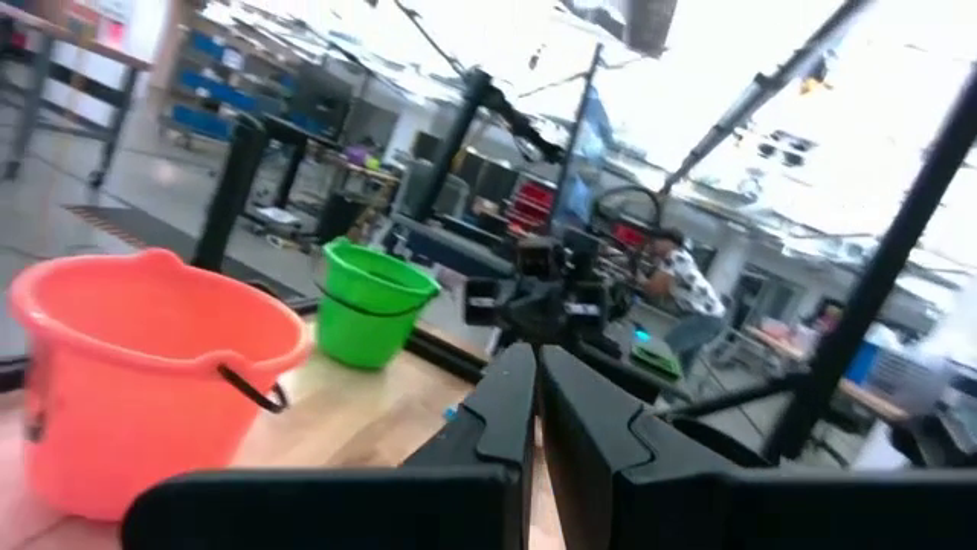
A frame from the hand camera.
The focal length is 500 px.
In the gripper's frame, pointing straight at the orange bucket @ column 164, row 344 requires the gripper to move down.
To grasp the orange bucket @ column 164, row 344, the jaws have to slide left.
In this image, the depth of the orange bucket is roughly 386 mm.
